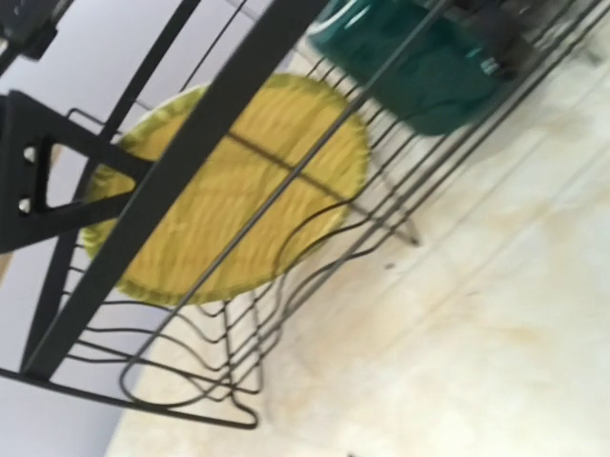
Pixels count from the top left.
Okay, how far behind the surface at (503,382) does the surface at (91,390) sit?
1) 35 centimeters
2) 19 centimeters
Answer: 1
the depth at the surface at (313,320)?
1) 67 centimeters
2) 33 centimeters
3) 47 centimeters
4) 97 centimeters
Answer: 2
Find the depth of the surface at (264,57).
1) 32 centimeters
2) 16 centimeters
Answer: 2
The surface at (406,400) is how far from the camera?
1) 11 centimeters
2) 5 centimeters
3) 24 centimeters
4) 2 centimeters
Answer: 3
Give me the range from the camera to the surface at (274,264).
1) 34 centimeters
2) 17 centimeters
Answer: 1
